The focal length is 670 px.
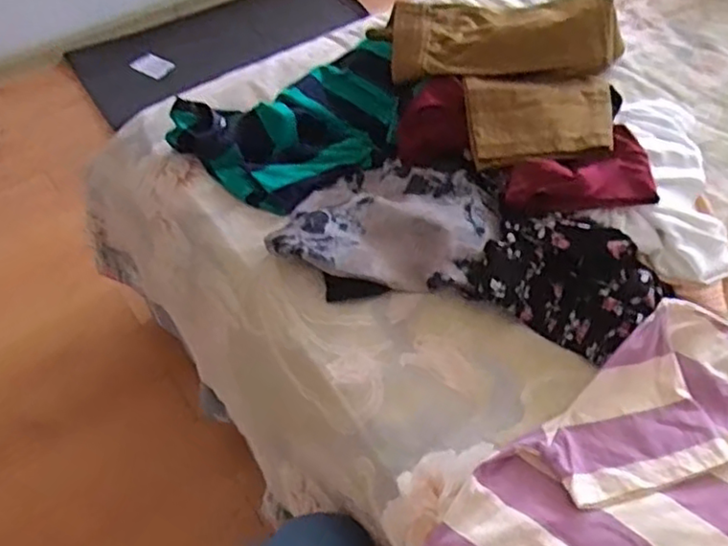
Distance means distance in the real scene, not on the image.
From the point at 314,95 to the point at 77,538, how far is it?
0.827m

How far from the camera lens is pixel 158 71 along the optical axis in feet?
6.528

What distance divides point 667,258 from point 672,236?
25mm

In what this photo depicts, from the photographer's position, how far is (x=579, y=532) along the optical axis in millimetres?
536

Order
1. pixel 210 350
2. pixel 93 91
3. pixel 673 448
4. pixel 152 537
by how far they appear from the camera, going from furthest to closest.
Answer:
1. pixel 93 91
2. pixel 152 537
3. pixel 210 350
4. pixel 673 448

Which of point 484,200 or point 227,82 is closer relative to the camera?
point 484,200

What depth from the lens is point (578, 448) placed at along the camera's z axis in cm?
57.9

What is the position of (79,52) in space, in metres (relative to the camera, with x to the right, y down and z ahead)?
(-0.915, -0.709, 2.162)

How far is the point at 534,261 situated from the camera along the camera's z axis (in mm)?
690

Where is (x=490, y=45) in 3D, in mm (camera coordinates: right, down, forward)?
(165, -296, 861)

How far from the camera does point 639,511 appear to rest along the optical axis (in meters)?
0.541

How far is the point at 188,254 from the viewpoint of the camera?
854 mm

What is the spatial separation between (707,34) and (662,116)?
0.334m

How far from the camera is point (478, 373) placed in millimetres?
653

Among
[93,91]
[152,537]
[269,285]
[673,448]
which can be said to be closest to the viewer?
[673,448]

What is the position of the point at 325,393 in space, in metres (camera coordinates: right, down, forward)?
(-0.038, 0.119, 0.661)

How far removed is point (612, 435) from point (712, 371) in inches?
4.69

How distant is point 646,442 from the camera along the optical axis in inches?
23.01

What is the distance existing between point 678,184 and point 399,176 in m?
0.326

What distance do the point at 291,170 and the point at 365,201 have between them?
5.19 inches

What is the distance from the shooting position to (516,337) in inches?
26.58

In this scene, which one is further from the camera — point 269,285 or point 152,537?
point 152,537

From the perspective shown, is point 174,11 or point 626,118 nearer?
point 626,118
